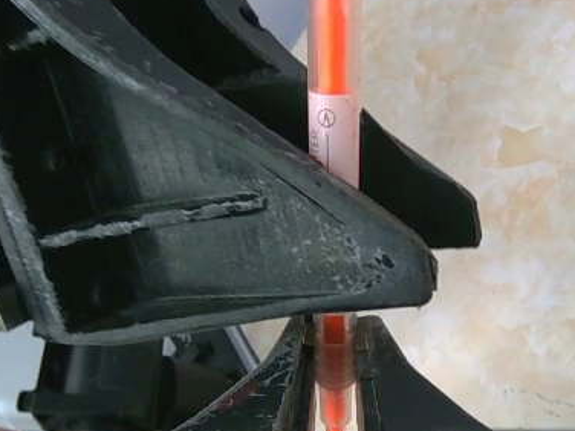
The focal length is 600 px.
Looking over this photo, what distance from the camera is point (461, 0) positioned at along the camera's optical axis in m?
0.454

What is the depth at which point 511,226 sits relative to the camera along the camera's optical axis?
342 mm

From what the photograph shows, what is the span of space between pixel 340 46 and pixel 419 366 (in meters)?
0.286

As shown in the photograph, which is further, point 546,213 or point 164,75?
point 546,213

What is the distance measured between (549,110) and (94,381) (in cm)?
32.5

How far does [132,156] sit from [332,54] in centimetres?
4.8

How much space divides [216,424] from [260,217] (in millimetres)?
45

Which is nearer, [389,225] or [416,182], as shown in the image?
[389,225]

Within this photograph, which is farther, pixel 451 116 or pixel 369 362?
pixel 451 116

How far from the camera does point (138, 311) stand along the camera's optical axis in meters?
0.135

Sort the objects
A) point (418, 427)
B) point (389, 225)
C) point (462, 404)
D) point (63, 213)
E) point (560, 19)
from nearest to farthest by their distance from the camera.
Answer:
1. point (418, 427)
2. point (389, 225)
3. point (63, 213)
4. point (462, 404)
5. point (560, 19)

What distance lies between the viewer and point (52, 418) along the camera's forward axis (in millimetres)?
365

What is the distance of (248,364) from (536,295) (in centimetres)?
25.0

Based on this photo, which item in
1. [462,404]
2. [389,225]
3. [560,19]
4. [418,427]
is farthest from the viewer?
[560,19]

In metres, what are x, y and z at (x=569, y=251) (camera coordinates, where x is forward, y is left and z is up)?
(0.307, -0.152, -0.019)

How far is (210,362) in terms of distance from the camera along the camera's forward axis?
1.672 ft

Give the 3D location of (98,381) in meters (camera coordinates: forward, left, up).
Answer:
(0.379, 0.116, -0.103)

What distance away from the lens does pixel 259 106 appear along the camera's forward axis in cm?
14.2

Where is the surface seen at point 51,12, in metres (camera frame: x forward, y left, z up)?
(0.112, 0.041, 0.035)

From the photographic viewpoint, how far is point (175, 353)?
54.9 cm

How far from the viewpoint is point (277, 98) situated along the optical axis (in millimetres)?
140

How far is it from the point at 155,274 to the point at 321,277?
0.132 ft

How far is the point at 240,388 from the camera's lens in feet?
0.326
